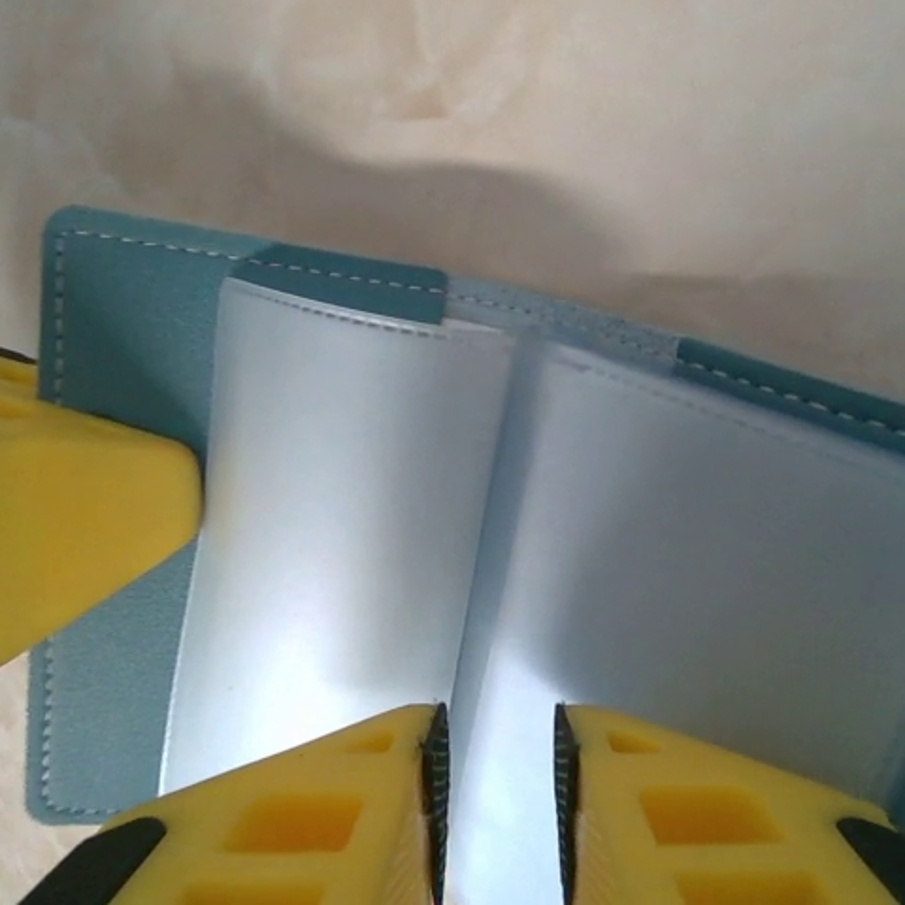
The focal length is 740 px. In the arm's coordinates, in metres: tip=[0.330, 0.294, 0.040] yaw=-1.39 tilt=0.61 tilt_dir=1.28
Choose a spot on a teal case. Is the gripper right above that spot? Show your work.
Teal case: pixel (131, 283)
Spot straight below the gripper: (550, 697)
Offset right in the picture ≈ -0.059 m
Offset up in the picture ≈ 0.057 m
Picture right, in the arm's axes = (cos(yaw), sin(yaw)) = (cos(-1.39), sin(-1.39)) = (0.180, -0.984)
Picture up, in the arm's axes = (-sin(yaw), cos(yaw)) = (0.984, 0.180)
Move = offset right * picture right + offset up * picture up = -0.059 * (0.180, -0.984) + 0.057 * (0.984, 0.180) = (0.045, 0.068) m
New position = tip + move = (0.330, 0.294) + (0.045, 0.068) = (0.375, 0.362) m
Distance to move = sqrt(0.045^2 + 0.068^2) = 0.082 m
Lined up (within 0.02 m)? 0.082 >= 0.02, so no
